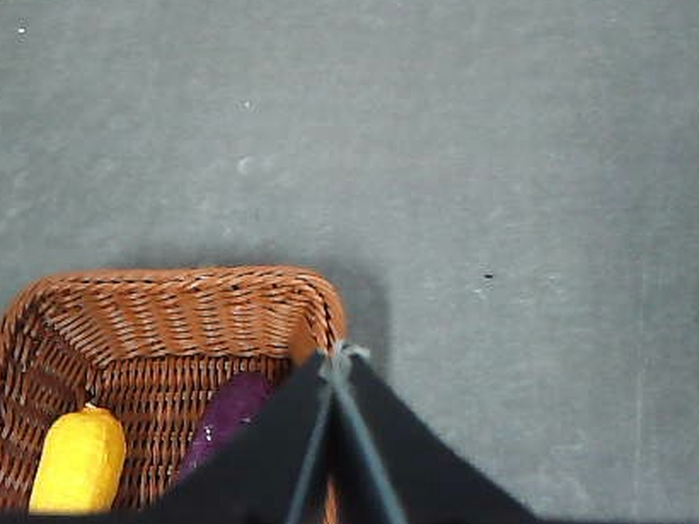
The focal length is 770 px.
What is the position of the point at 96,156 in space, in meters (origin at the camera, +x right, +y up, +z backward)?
(-0.188, 0.079, -0.568)

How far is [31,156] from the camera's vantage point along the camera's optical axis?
574 mm

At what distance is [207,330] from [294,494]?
1.237 ft

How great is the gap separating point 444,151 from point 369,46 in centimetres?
11.7

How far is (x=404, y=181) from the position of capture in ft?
1.75

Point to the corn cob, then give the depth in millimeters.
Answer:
(79, 461), 401 millimeters

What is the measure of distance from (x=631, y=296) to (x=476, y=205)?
113 millimetres

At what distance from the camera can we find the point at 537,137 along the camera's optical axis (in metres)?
0.54

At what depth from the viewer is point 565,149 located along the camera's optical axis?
0.53m

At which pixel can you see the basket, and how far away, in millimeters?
[123,323], 451 millimeters

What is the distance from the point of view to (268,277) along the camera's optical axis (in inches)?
16.85

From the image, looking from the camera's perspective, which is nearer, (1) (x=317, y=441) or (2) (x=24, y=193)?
(1) (x=317, y=441)

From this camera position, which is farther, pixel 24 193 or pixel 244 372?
pixel 24 193

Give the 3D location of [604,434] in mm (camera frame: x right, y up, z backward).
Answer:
(143, -96, -440)

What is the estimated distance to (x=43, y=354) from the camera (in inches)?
17.29

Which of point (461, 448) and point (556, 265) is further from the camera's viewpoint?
point (556, 265)

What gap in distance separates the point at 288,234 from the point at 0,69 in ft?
0.98

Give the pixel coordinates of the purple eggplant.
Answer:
[232,415]

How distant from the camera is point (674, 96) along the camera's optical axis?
0.55 m

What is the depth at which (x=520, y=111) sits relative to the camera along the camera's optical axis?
553 mm
